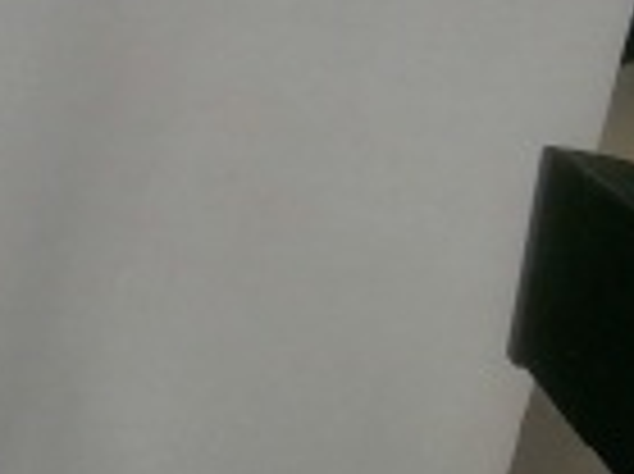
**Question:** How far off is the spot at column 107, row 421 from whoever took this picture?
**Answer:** It's about 25.6 cm away.

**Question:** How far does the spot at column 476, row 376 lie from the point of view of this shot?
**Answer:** About 27.7 cm.

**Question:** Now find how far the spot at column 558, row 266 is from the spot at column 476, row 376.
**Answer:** Close to 17.5 cm.

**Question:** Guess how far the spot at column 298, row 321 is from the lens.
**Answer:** About 26.4 cm from the camera.

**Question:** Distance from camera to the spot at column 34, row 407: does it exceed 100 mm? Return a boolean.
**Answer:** true

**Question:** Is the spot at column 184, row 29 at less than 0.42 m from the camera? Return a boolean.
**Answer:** true

